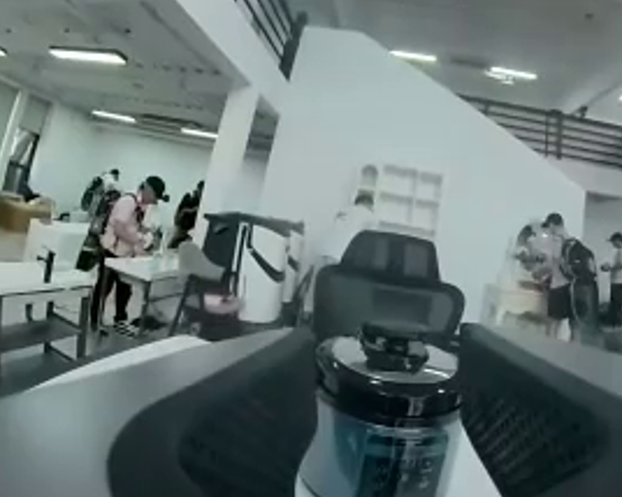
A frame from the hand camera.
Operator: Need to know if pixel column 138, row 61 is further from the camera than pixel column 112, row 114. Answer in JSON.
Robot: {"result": false}
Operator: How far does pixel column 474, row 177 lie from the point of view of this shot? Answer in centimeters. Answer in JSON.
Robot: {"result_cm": 395}
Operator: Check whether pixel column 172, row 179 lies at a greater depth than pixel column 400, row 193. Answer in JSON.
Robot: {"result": true}
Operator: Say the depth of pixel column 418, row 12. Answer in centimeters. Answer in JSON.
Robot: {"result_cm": 618}
